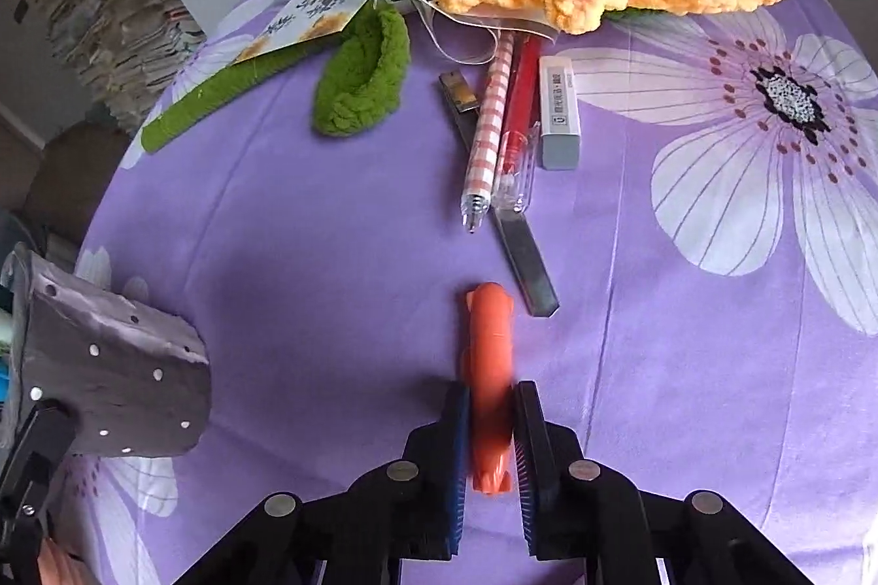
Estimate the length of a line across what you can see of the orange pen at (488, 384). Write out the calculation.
Physical span ≈ 7.0 cm
Edges: (488, 282), (488, 494)
Apparent span = 494 - 282 = 212 px
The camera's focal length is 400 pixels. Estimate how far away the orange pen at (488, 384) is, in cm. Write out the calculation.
Distance from the camera = focal length * physical span / apparent span = 400 * 7.0 / 212 = 13.2 cm
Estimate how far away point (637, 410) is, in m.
0.123
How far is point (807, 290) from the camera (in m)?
0.126
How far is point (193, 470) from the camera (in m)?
0.133
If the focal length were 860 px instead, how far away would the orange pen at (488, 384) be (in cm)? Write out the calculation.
Distance from the camera = focal length * physical span / apparent span = 860 * 7.0 / 212 = 28.4 cm
